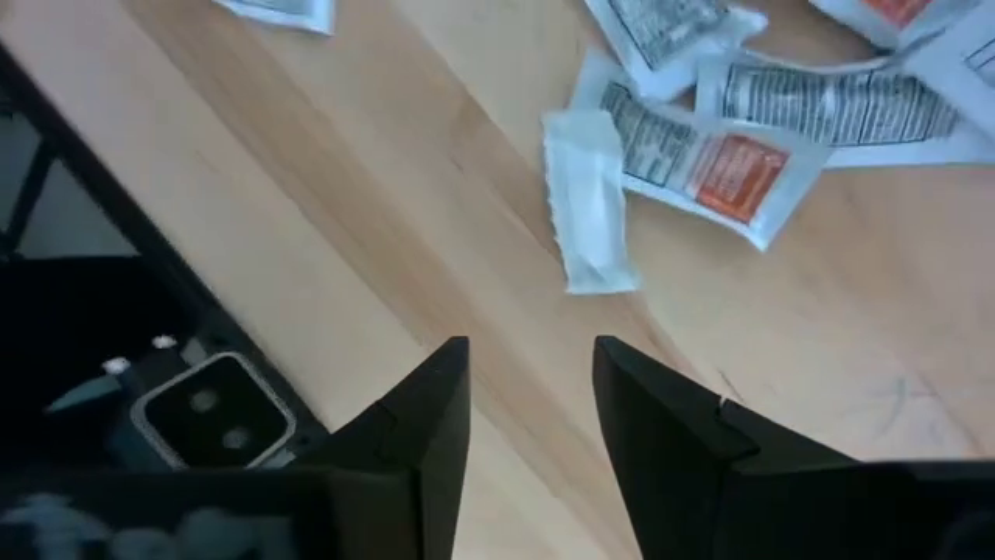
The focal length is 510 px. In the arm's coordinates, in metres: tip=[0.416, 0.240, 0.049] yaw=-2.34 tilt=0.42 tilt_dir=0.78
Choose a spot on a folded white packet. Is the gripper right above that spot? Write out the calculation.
Folded white packet: at (593, 221)
Where the gripper would land: (602, 281)
Gap right in the image ~ -0.004 m
Gap up in the image ~ 0.018 m
Image right, in the arm's axes = (cos(yaw), sin(yaw)) = (cos(-2.34), sin(-2.34)) = (-0.696, -0.718)
Image up, in the arm's axes = (-sin(yaw), cos(yaw)) = (0.718, -0.696)
Move = gap right * image right + gap up * image up = -0.004 * (-0.696, -0.718) + 0.018 * (0.718, -0.696) = (0.016, -0.010) m
Goal = tip + move = (0.416, 0.240) + (0.016, -0.010) = (0.432, 0.230) m
Distance to move = sqrt(0.016**2 + (-0.010)**2) = 0.019 m
Lined up (within 0.02 m)? 0.019 < 0.02, so yes
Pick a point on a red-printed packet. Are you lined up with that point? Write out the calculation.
Red-printed packet: at (708, 157)
Where the gripper would land: (602, 281)
Gap right in the image ~ 0.025 m
Gap up in the image ~ 0.038 m
Image right, in the arm's axes = (cos(yaw), sin(yaw)) = (cos(-2.34), sin(-2.34)) = (-0.696, -0.718)
Image up, in the arm's axes = (-sin(yaw), cos(yaw)) = (0.718, -0.696)
Move = gap right * image right + gap up * image up = 0.025 * (-0.696, -0.718) + 0.038 * (0.718, -0.696) = (0.010, -0.044) m
Goal = tip + move = (0.416, 0.240) + (0.010, -0.044) = (0.426, 0.196) m
Distance to move = sqrt(0.010**2 + (-0.044)**2) = 0.045 m
Lined up (within 0.02 m)? 0.045 >= 0.02, so no
